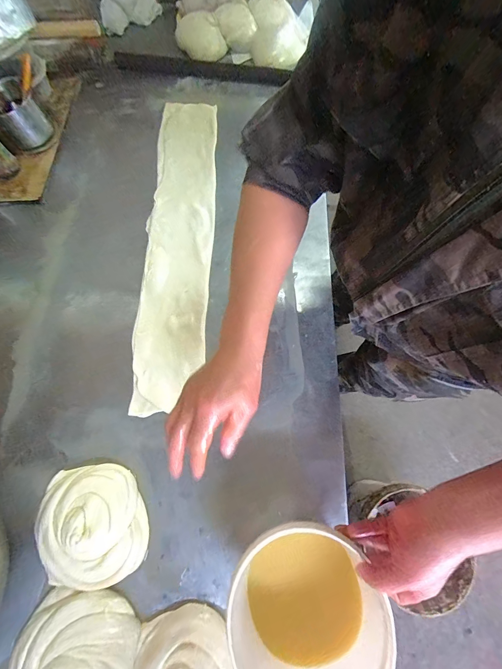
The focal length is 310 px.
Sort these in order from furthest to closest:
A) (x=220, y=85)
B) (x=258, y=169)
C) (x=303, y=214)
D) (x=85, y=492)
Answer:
(x=220, y=85) > (x=85, y=492) > (x=303, y=214) > (x=258, y=169)

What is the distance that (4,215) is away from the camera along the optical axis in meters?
0.768

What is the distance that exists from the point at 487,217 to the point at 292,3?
1.297 meters

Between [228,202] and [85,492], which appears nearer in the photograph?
[85,492]

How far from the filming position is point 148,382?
58.7 cm

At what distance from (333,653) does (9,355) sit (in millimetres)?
747

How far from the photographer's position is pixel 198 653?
0.454 m

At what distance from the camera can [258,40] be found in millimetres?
916

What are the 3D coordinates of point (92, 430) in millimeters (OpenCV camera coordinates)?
(-295, 178, 569)

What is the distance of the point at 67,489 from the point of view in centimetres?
51.3

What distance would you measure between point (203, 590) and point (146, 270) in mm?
601

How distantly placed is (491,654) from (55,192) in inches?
81.52

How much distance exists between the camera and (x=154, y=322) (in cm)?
62.2

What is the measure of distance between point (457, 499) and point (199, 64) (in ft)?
3.887

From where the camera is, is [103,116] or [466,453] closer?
[103,116]

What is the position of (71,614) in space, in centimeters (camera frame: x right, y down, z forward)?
(-27.5, 42.8, 47.3)

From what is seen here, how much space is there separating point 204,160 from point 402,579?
89.8cm

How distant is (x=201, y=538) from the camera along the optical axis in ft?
1.699

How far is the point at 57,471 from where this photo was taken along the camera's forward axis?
556 mm

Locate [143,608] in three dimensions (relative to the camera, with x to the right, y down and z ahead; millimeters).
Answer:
(-172, 436, 493)

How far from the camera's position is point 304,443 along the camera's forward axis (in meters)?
0.562

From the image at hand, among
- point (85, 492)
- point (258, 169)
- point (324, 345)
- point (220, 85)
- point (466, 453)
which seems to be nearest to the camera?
point (258, 169)

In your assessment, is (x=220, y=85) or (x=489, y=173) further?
(x=220, y=85)
